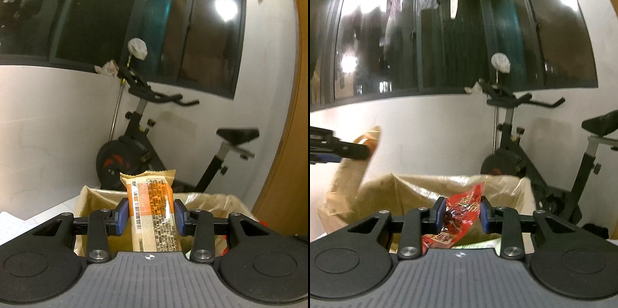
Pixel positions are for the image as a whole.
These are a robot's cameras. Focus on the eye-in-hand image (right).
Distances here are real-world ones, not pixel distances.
Compute the norm of the vector from the spot at 445,6 to the spot at 438,53.
about 56.1 cm

What's the distance to the spot at 413,190 from the camera position?
about 33.5 cm

Estimate the distance from the camera to the spot at 445,6.
about 125.4 cm

what depth is the spot at 544,121 at
about 114.3 cm

Which sits further from the lens, the spot at 338,51 or the spot at 438,53?
the spot at 438,53

Depth estimate for the spot at 545,54, please.
about 111.1 cm

Camera-to-spot at 408,84 range?
about 126.6 cm

Determine the distance from the spot at 408,84 to the spot at 413,190.
about 116.3 cm

